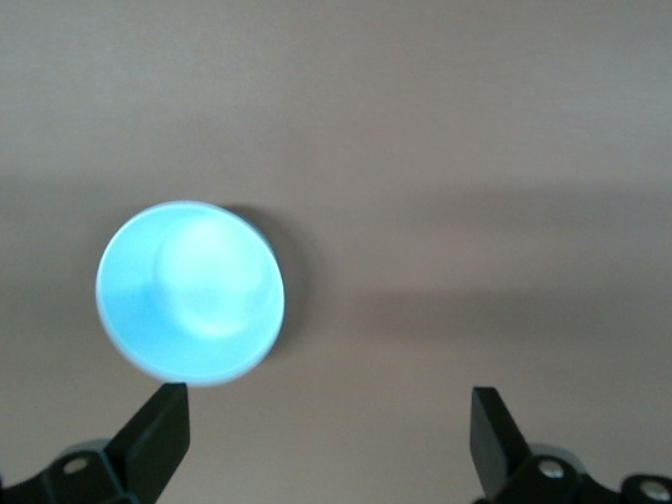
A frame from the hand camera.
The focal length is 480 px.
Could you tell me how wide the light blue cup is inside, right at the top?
~114 millimeters
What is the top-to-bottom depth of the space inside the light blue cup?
~40 millimeters
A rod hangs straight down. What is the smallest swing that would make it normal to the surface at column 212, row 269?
~2 deg
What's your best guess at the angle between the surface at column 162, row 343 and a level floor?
~70 deg
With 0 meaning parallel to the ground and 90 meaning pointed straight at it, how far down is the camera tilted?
~76 deg
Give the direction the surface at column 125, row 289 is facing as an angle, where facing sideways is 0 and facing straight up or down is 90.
~21 deg
